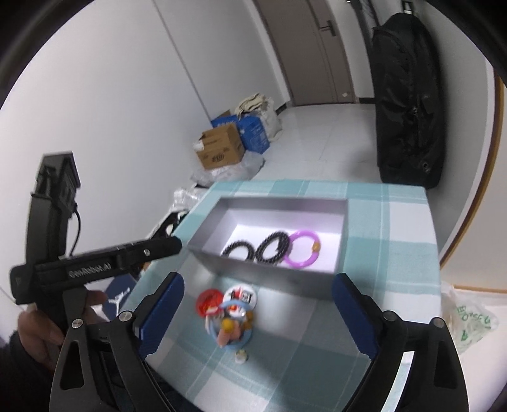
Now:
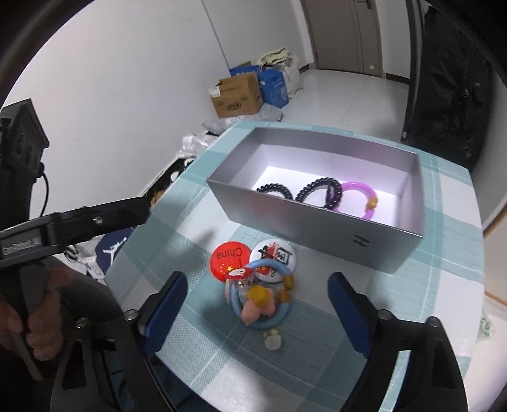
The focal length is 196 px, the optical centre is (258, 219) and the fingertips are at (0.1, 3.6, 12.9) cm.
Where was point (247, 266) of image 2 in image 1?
[220, 306]
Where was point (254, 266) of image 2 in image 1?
[225, 306]
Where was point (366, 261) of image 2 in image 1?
[308, 295]
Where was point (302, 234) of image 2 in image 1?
[258, 280]
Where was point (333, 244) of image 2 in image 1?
[279, 285]
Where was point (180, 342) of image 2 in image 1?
[177, 363]
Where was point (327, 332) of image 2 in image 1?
[281, 350]
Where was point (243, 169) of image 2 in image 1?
[213, 234]
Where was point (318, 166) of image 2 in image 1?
[273, 222]
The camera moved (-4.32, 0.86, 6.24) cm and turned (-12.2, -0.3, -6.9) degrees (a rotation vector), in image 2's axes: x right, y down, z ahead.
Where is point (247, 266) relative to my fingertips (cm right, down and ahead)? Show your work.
In image 1: (220, 306)
Lens distortion: too large to triangulate
Estimated depth ≈ 16.5 cm
Right of the camera = (x - centre x) × depth / focal length = (247 - 258) × 16.5 / 196 = -0.9 cm
Down from the camera = (y - centre y) × depth / focal length = (266 - 219) × 16.5 / 196 = 4.0 cm
Offset = (right, down, depth) - fingertips = (-0.9, 4.0, 16.5) - (0.1, 3.6, 12.9) = (-1.0, 0.4, 3.6) cm
Between the fingers? no
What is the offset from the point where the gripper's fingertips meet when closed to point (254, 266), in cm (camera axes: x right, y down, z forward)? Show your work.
In image 1: (225, 306)
Lens distortion: too large to triangulate
Estimated depth ≈ 16.6 cm
Right of the camera = (x - centre x) × depth / focal length = (254 - 258) × 16.6 / 196 = -0.3 cm
Down from the camera = (y - centre y) × depth / focal length = (266 - 219) × 16.6 / 196 = 4.0 cm
Offset = (right, down, depth) - fingertips = (-0.3, 4.0, 16.6) - (0.1, 3.6, 12.9) = (-0.4, 0.4, 3.7) cm
Between the fingers? no
